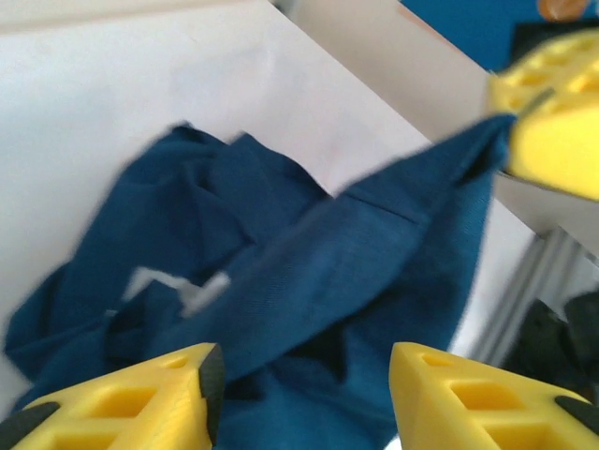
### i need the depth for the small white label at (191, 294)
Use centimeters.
roughly 34.4 cm

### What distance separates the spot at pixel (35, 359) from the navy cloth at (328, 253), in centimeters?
roughly 26.4 cm

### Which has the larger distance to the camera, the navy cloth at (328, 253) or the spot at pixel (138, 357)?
the spot at pixel (138, 357)

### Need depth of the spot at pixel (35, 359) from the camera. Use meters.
roughly 0.267 m

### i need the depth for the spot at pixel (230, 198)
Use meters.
roughly 0.414 m

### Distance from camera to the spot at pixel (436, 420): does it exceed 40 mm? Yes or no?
yes

